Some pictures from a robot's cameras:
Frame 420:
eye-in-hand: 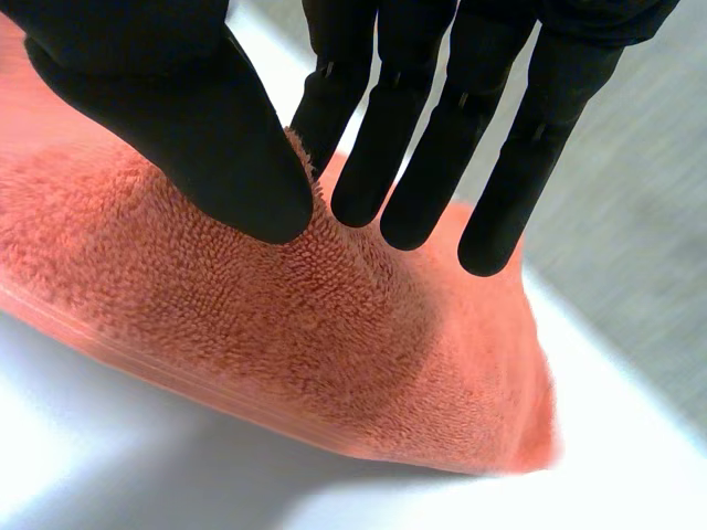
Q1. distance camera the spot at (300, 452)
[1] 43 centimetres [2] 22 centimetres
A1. [2]

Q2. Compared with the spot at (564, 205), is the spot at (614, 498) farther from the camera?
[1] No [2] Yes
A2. [1]

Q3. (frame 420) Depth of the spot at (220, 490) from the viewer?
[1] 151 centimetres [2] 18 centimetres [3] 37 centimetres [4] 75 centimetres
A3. [2]

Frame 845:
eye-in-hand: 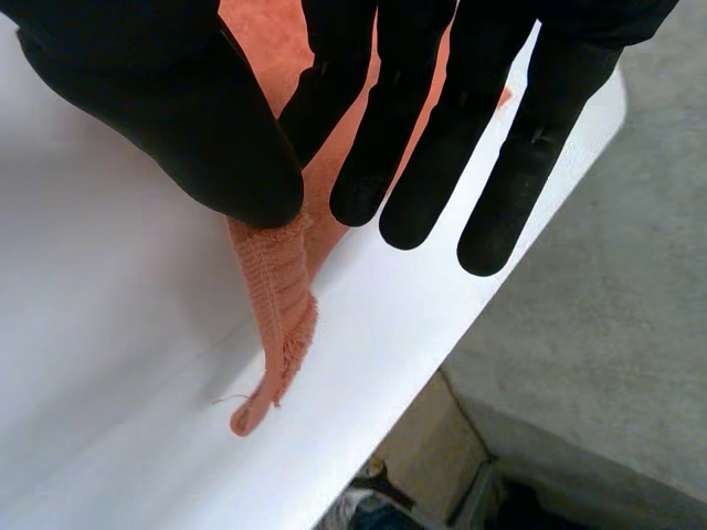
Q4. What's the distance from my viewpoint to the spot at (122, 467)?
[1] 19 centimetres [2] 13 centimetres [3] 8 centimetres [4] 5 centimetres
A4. [1]

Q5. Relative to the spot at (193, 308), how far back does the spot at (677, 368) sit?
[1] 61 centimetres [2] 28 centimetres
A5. [1]

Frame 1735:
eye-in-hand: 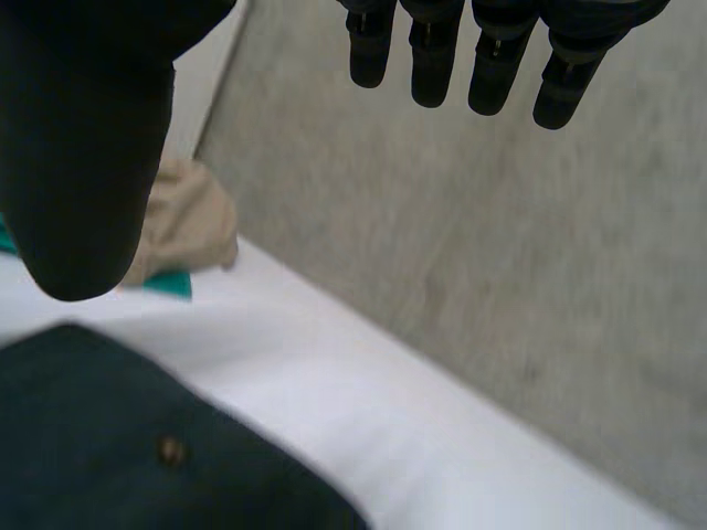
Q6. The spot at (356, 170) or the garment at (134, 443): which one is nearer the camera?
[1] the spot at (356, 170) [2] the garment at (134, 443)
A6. [2]

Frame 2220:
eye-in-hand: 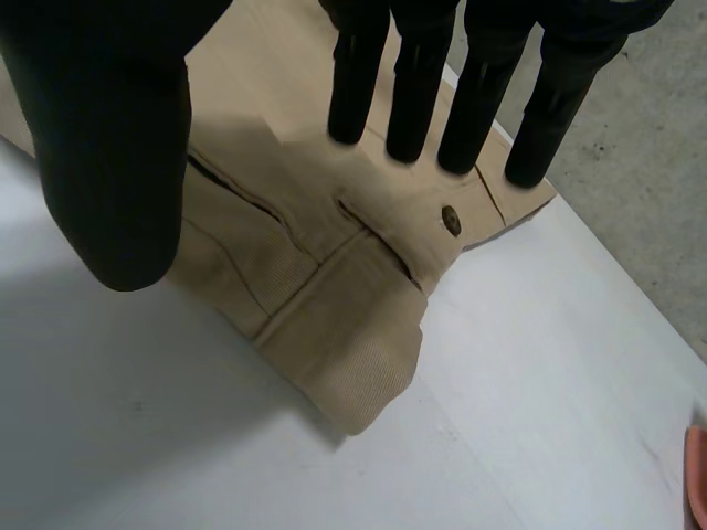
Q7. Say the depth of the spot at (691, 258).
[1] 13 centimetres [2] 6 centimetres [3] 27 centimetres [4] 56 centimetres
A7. [4]

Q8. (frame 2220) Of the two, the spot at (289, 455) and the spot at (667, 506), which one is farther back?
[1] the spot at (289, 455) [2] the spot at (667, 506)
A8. [2]

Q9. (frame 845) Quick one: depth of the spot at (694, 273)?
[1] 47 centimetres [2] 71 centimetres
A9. [2]

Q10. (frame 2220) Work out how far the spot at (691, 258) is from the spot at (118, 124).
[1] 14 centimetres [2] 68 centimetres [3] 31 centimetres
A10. [2]

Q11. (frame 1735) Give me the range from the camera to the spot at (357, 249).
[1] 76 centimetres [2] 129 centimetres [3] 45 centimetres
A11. [1]

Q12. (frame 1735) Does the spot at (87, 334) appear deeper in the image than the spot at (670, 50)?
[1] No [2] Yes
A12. [1]

